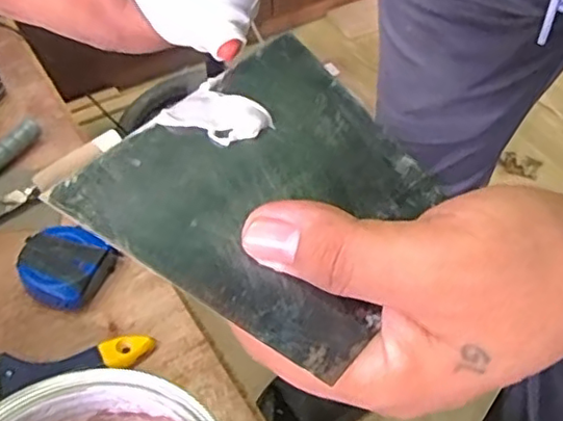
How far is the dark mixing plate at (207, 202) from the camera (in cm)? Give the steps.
Edges: (101, 153), (377, 333)
Actual span ≈ 10.8 cm
Span in the image = √((377 - 101)² + (333 - 153)²) = 330 px
Focal length ≈ 640 px
Depth = focal length · actual span / span in the image = 640 · 10.8 / 330 = 20.9 cm
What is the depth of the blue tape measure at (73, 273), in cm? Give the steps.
Edges: (27, 239), (98, 290)
Actual span ≈ 8.5 cm
Span in the image = √((98 - 27)² + (290 - 239)²) = 87 px
Depth = focal length · actual span / span in the image = 640 · 8.5 / 87 = 62.5 cm
